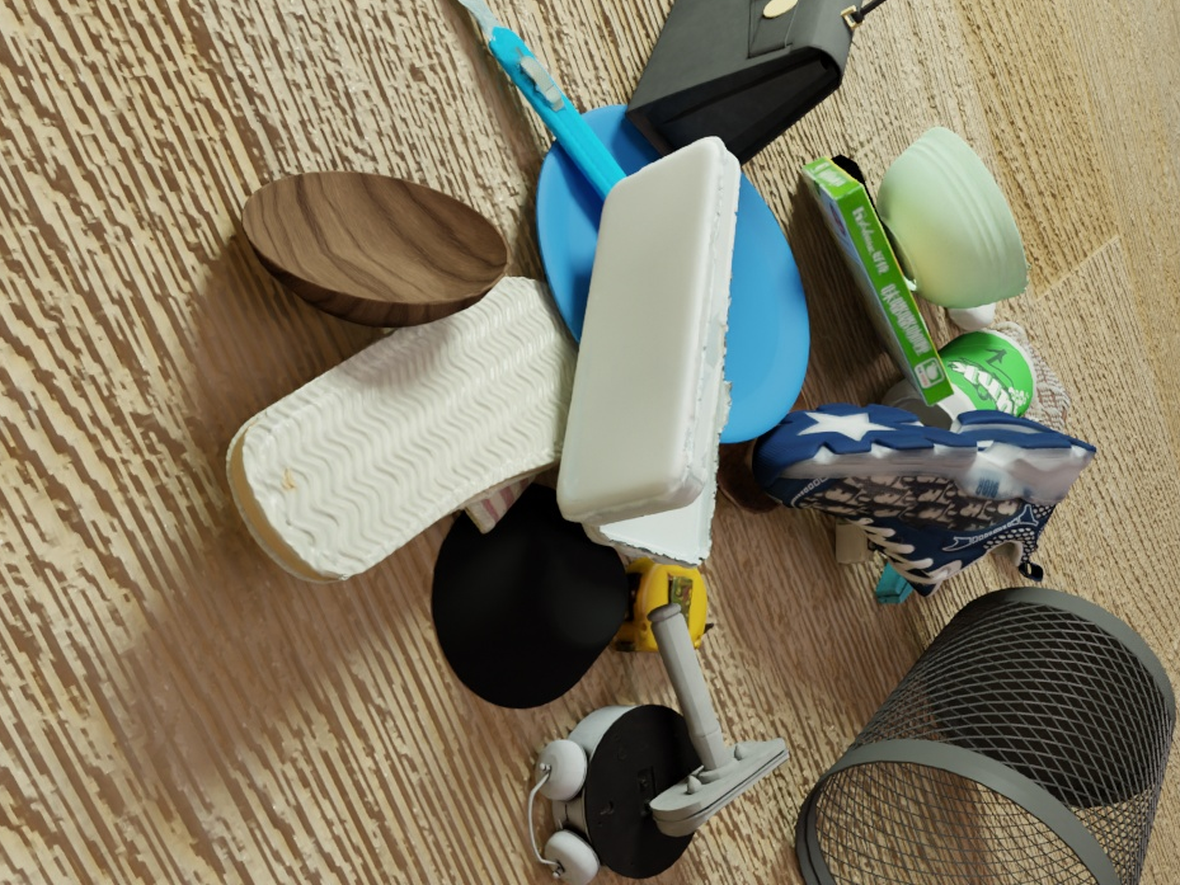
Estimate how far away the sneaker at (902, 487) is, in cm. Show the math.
Edges: (756, 441), (1093, 459)
True span parallel to the image plane ≈ 23.5 cm
Span in pixels = √((1093 − 756)² + (459 − 441)²) = 337 px
Focal length ≈ 1170 px
Depth = focal length × true span / span in pixels = 1170 × 23.5 / 337 = 81.6 cm
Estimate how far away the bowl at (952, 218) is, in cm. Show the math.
Edges: (919, 137), (998, 302)
True span parallel to the image plane ≈ 14.5 cm
Span in pixels = √((998 − 919)² + (302 − 137)²) = 183 px
Depth = focal length × true span / span in pixels = 1170 × 14.5 / 183 = 92.7 cm
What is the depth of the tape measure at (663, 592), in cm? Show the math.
Edges: (621, 625), (711, 625)
True span parallel to the image plane ≈ 5.4 cm
Span in pixels = 711 − 621 = 90 px
Depth = focal length × true span / span in pixels = 1170 × 5.4 / 90 = 70.2 cm
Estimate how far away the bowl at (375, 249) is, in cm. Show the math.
Edges: (243, 207), (505, 273)
True span parallel to the image plane ≈ 12.8 cm
Span in pixels = √((505 − 243)² + (273 − 207)²) = 270 px
Depth = focal length × true span / span in pixels = 1170 × 12.8 / 270 = 55.5 cm
